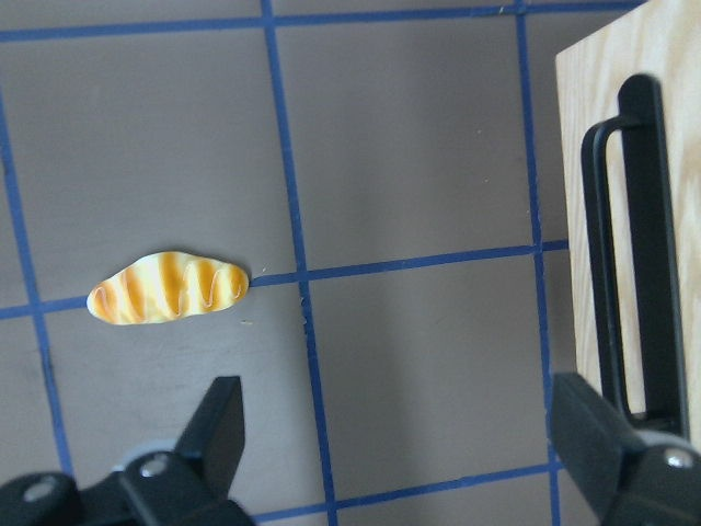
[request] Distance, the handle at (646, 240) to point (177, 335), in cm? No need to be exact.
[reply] Close to 39 centimeters.
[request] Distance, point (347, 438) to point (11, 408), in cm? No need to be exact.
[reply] Close to 31 centimeters.
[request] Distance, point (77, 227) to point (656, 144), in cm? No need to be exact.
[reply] Close to 45 centimeters.
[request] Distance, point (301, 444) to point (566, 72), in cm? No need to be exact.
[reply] Close to 41 centimeters.
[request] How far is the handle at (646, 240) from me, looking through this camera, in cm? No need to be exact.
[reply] Estimated at 31 centimeters.
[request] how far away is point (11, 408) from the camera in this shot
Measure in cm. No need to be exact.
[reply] Looks like 46 centimeters.
